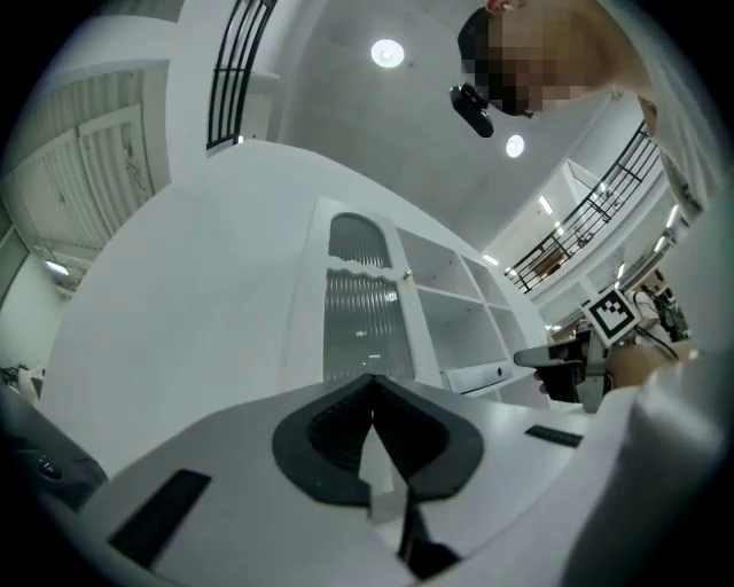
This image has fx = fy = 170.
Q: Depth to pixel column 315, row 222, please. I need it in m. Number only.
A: 0.46
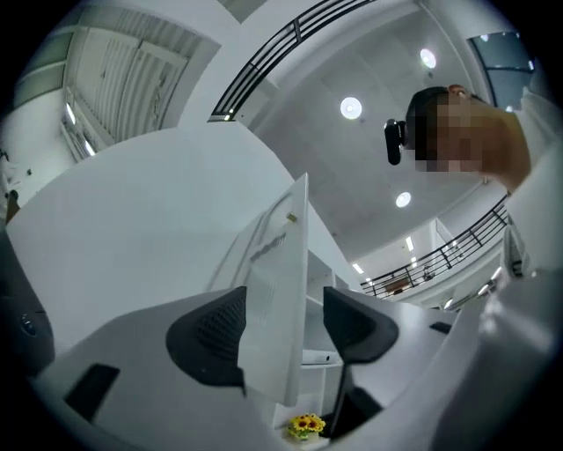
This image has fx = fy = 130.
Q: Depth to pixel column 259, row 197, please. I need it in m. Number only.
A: 1.19
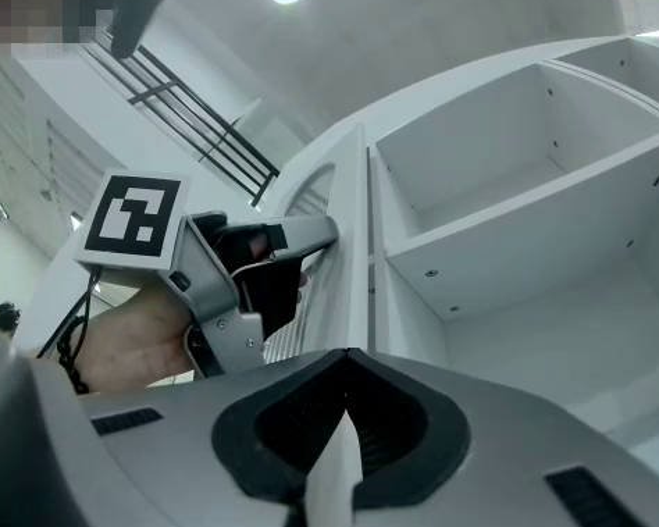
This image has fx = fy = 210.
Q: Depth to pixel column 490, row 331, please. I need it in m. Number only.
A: 0.29
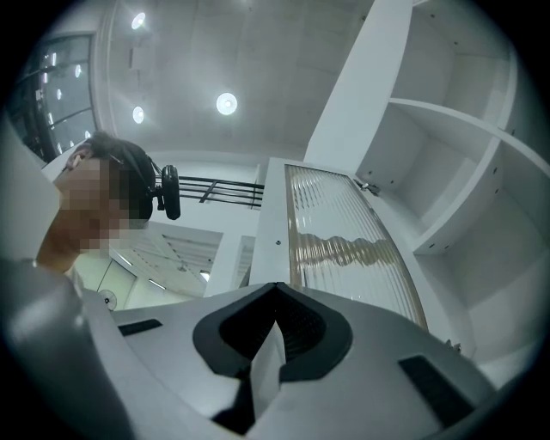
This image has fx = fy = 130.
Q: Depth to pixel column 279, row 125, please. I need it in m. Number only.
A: 3.51
